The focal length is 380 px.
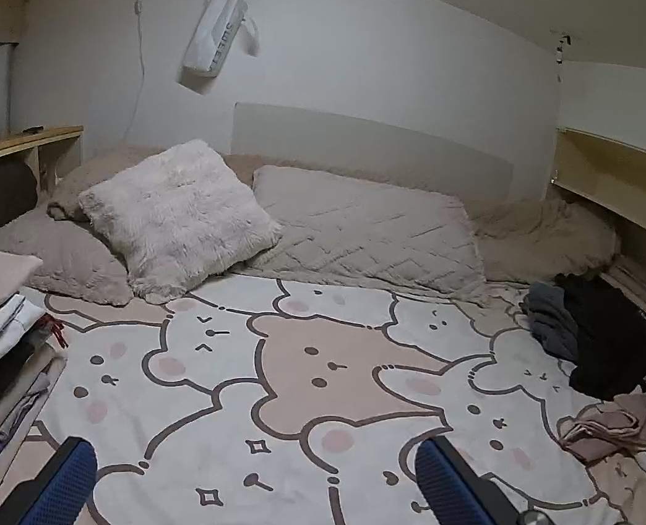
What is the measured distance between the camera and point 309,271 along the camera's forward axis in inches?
36.49

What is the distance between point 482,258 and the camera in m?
1.142

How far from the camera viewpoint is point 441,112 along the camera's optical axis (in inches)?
53.59

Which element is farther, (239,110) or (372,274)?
(239,110)

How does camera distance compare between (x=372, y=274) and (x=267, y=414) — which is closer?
(x=267, y=414)

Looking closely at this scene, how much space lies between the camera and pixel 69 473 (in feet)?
0.246

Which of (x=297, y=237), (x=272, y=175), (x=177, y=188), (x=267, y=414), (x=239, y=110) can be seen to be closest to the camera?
(x=267, y=414)

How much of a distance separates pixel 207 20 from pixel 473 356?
1.215 m

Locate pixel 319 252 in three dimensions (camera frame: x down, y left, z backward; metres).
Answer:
(-0.025, 0.008, -0.946)

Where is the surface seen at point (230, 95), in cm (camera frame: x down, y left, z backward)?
(-59.5, 29.3, -121.6)

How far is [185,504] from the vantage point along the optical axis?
0.324 metres

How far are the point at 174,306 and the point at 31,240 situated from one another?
1.246 ft

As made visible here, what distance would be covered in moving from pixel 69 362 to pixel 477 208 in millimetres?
1419

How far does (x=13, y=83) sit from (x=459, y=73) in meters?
1.698

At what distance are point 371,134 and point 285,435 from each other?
1161 mm

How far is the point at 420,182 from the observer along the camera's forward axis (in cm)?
145.1

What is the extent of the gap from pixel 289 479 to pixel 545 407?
0.512 m

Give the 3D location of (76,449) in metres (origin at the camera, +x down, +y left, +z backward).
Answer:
(0.052, 0.070, -0.082)

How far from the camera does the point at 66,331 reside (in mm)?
557

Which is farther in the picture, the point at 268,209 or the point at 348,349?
the point at 268,209

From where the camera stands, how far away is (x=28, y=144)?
0.786 metres

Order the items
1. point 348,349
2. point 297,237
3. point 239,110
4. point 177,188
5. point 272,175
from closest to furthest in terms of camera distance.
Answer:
point 348,349
point 177,188
point 297,237
point 272,175
point 239,110

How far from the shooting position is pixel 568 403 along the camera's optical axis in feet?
2.027
